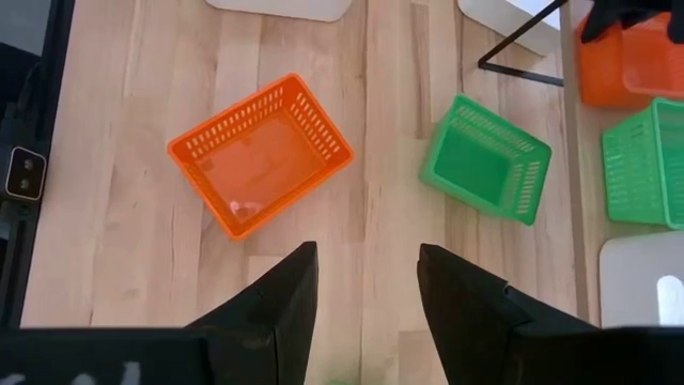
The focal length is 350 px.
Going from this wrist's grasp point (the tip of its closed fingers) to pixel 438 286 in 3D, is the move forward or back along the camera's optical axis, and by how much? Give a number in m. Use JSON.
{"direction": "back", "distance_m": 0.020}

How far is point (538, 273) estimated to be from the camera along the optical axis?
1.579 feet

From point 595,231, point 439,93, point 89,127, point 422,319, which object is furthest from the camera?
point 439,93

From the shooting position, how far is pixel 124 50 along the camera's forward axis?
37.3 centimetres

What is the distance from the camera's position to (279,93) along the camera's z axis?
0.375 m

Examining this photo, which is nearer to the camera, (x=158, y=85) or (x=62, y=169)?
(x=62, y=169)

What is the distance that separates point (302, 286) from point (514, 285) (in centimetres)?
47.1

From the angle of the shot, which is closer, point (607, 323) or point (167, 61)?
point (607, 323)

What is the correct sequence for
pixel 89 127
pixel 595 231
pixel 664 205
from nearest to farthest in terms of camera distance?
pixel 664 205 < pixel 595 231 < pixel 89 127

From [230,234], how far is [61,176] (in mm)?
183

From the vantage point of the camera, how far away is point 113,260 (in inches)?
13.45

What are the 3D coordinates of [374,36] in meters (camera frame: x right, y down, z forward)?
(0.045, -0.211, 0.463)

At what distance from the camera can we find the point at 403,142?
1.480 ft

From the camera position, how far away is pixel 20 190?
0.301 metres

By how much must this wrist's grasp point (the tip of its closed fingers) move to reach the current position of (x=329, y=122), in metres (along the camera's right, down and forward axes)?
(-0.022, -0.095, 0.255)

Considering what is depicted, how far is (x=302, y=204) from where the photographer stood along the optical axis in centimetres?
40.2

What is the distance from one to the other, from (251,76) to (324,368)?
1.124 feet

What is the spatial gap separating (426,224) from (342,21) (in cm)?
28.4

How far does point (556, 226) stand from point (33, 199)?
623 millimetres

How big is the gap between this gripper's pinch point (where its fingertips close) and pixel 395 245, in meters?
0.326

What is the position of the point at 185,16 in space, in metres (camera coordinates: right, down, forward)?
(-0.179, -0.206, 0.397)

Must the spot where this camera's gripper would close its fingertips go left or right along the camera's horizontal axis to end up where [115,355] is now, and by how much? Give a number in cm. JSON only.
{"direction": "left", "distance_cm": 3.4}

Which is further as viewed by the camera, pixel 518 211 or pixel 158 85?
pixel 518 211

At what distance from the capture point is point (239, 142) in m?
0.391

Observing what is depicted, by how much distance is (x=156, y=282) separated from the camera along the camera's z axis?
1.145 ft

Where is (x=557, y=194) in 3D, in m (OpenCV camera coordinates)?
(0.320, -0.002, 0.511)

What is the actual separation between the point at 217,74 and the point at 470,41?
360 mm
